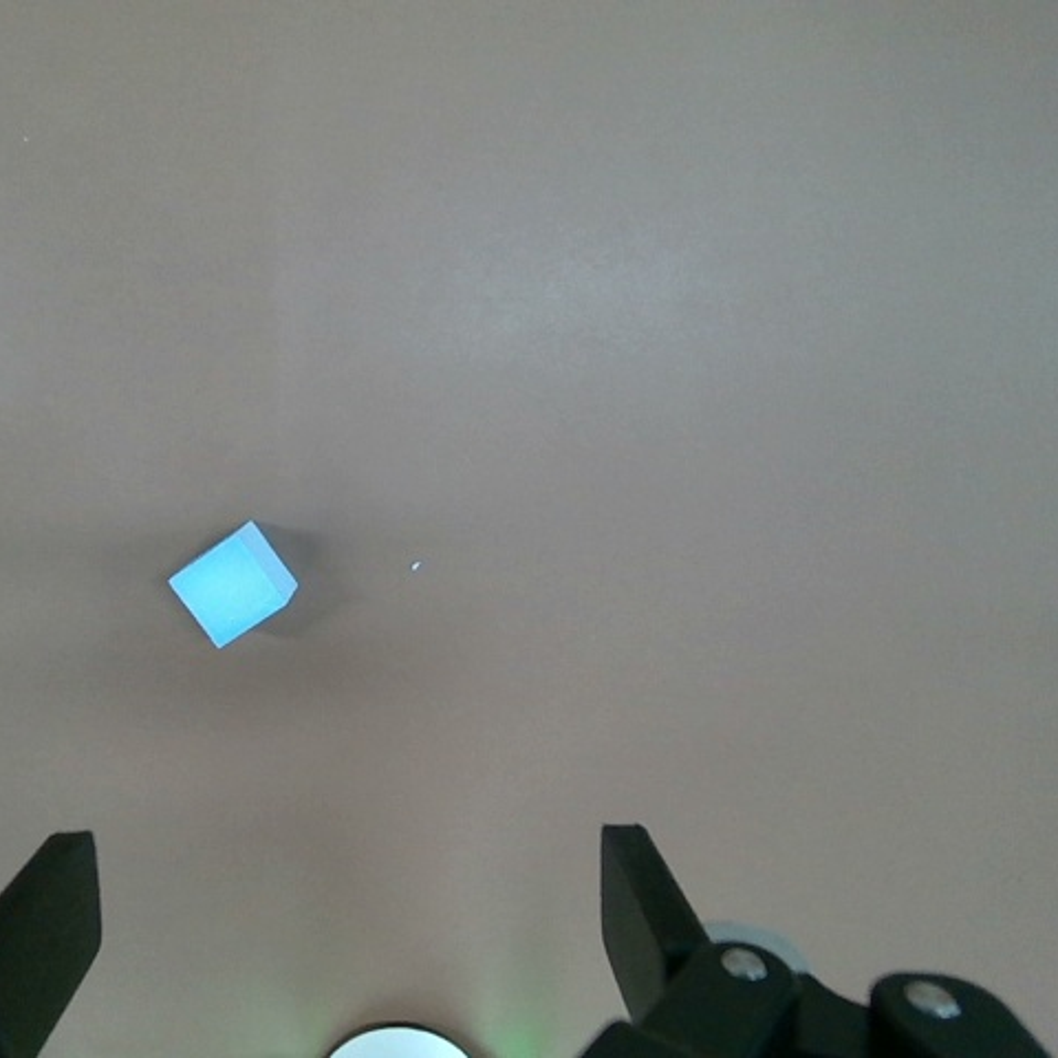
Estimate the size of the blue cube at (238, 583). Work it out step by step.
Real span ≈ 7.2 cm
Edge pixels: (193, 616), (277, 556)
Apparent span = sqrt((277 - 193)^2 + (616 - 556)^2) = 103 px
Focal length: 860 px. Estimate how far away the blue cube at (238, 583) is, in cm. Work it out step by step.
Depth = focal length * real span / apparent span = 860 * 7.2 / 103 = 60.1 cm
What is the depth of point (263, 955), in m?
0.699
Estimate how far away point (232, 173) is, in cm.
60.0
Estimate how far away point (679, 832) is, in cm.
67.5
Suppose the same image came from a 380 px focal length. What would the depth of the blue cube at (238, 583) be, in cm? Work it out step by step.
Depth = focal length * real span / apparent span = 380 * 7.2 / 103 = 26.6 cm
